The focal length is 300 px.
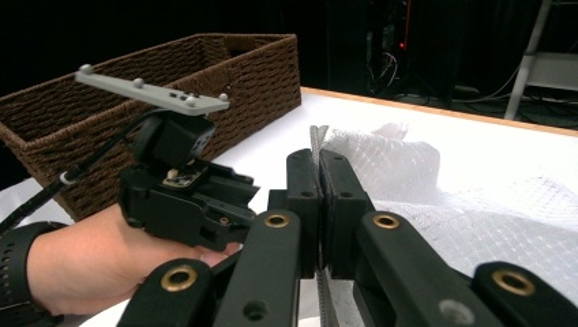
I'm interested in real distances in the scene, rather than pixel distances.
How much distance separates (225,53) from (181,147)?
1.497 ft

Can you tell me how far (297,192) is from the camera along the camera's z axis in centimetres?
8.2

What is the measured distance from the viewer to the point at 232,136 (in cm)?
42.9

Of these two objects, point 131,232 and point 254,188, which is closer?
point 131,232

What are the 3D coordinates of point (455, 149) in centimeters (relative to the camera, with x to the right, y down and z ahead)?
(20.1, -1.7, 35.4)

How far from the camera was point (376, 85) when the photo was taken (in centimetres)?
183.8

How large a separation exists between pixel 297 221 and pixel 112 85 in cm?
15.7

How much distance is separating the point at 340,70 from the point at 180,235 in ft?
4.975

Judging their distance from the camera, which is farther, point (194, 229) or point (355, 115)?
point (355, 115)

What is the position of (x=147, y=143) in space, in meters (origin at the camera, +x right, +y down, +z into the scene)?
(-0.085, -0.012, 0.179)

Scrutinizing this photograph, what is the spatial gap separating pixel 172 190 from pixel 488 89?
76.70 inches

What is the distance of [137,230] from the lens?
0.633 ft

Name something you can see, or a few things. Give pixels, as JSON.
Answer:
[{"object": "textured cloth", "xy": [421, 177]}]

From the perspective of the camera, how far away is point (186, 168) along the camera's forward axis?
0.679 feet

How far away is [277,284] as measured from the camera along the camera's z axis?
5.3 cm

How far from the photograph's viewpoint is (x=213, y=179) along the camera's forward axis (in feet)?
0.731

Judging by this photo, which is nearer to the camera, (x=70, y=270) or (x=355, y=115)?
(x=70, y=270)

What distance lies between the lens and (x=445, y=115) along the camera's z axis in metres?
0.425
